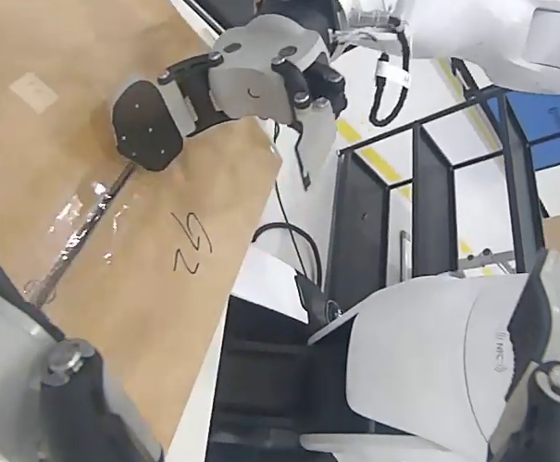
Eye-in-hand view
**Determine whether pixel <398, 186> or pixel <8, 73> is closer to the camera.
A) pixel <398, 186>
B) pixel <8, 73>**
B

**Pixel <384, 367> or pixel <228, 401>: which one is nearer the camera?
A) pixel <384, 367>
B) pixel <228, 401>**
A

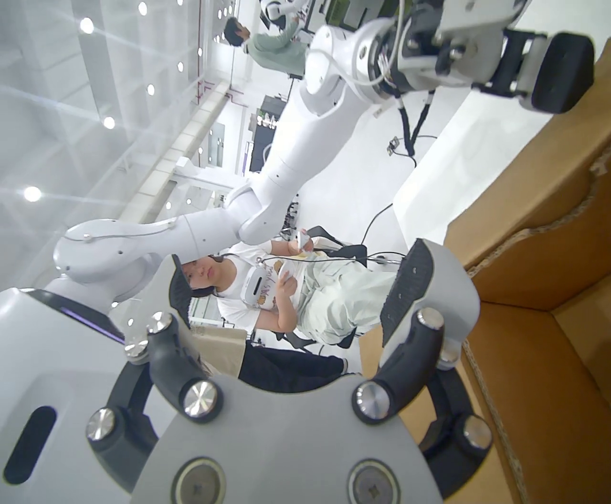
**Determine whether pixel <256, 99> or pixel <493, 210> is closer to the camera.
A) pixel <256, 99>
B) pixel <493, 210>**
B

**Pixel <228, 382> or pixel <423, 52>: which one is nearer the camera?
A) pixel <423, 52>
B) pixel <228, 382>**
B

